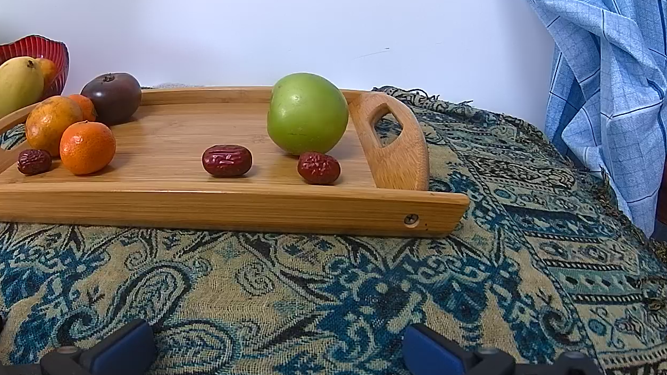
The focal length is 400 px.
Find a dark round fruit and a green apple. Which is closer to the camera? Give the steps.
Dark round fruit: pixel (115, 92), depth ≈ 34.7 cm
Green apple: pixel (307, 114), depth ≈ 24.7 cm
Compare the depths: 24.7 < 34.7
Answer: green apple
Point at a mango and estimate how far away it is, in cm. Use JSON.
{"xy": [17, 81], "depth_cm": 36.9}
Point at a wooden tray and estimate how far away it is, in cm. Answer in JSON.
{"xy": [363, 196], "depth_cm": 19.5}
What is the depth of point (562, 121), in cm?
49.8
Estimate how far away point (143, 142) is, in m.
0.311
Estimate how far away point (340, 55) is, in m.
0.579
